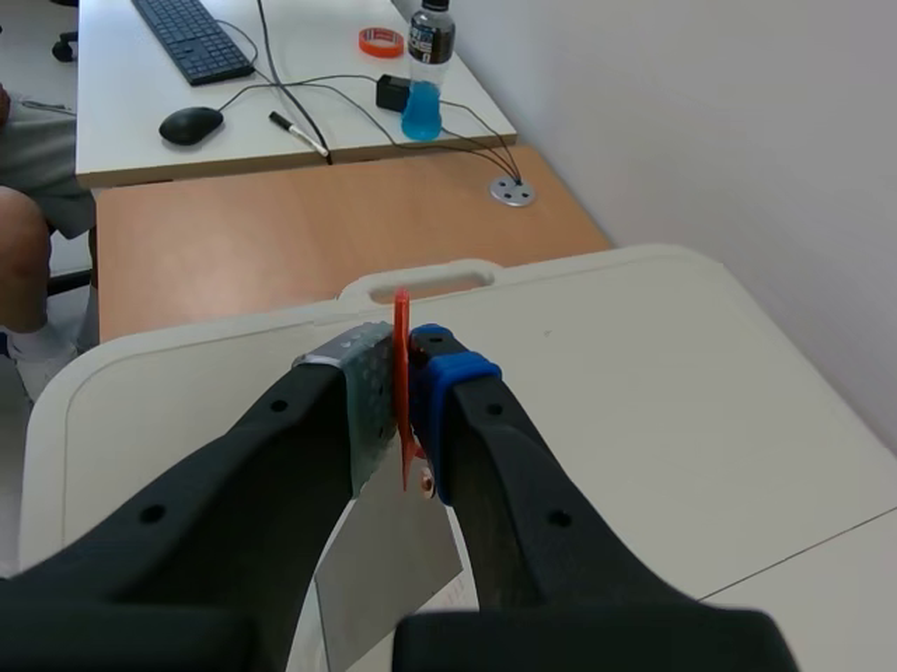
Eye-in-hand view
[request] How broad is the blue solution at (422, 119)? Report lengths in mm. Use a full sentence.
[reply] The physical width of the blue solution at (422, 119) comes out to 58 mm.
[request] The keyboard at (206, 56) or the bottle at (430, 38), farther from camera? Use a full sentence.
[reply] Of the two, the keyboard at (206, 56) and the bottle at (430, 38), the farther is the keyboard.
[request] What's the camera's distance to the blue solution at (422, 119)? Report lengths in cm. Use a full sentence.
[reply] Along the camera's viewing axis, the blue solution at (422, 119) is 91.2 cm out.
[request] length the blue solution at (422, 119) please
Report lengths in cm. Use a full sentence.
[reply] The longest measurement of the blue solution at (422, 119) is around 9.2 cm.
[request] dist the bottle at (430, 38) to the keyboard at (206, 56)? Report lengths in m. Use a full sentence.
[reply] The actual distance between the bottle at (430, 38) and the keyboard at (206, 56) is close to 0.442 m.
